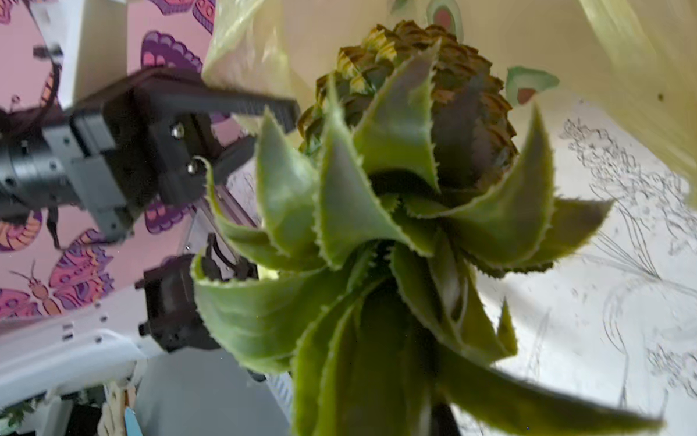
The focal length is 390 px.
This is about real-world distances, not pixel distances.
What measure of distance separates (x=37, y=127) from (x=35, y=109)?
0.063 feet

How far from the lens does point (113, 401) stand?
0.943m

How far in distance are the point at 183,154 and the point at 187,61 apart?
0.496 metres

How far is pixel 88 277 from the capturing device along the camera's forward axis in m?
0.737

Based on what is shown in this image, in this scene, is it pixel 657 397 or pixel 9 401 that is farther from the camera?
pixel 9 401

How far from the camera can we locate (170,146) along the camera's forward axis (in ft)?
0.739

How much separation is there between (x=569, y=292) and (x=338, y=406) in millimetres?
266

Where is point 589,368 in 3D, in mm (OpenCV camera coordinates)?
(169, 97, 266)

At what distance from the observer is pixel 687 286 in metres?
0.225

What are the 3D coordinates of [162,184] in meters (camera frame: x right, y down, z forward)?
(-0.103, -0.019, 0.236)

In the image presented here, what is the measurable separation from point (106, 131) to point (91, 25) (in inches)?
2.05

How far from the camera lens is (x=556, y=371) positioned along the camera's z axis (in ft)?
0.928

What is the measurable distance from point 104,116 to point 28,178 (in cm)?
7.5

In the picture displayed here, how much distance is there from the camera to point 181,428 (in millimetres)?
717

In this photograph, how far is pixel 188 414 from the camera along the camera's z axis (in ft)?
2.299

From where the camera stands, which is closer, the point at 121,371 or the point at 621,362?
the point at 621,362

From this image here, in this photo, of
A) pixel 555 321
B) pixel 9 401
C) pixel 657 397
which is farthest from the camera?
pixel 9 401

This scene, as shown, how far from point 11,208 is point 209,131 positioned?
0.113 metres

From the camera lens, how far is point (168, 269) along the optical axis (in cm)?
45.6

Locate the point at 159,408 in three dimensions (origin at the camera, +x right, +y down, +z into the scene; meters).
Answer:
(-0.331, 0.312, 0.791)

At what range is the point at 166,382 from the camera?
782mm

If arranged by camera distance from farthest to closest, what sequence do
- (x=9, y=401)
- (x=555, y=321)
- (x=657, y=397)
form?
(x=9, y=401), (x=555, y=321), (x=657, y=397)
